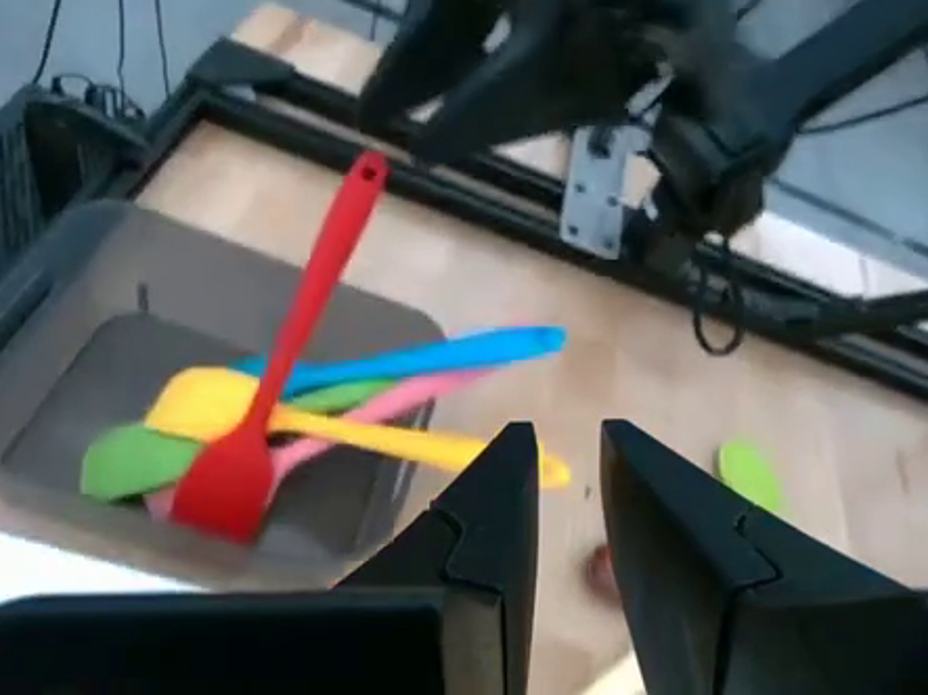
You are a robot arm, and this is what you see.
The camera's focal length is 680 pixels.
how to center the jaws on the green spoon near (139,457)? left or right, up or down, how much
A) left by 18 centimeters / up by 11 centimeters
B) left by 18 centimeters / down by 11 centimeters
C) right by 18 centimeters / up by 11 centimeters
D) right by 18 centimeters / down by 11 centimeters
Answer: B
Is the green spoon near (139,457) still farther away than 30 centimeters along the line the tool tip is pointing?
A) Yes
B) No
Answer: B
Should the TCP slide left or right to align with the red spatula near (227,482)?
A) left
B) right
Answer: A
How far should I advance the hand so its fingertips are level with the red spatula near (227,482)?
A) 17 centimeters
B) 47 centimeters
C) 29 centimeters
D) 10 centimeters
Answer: A
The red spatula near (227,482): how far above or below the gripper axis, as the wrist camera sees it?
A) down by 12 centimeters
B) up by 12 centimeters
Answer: A
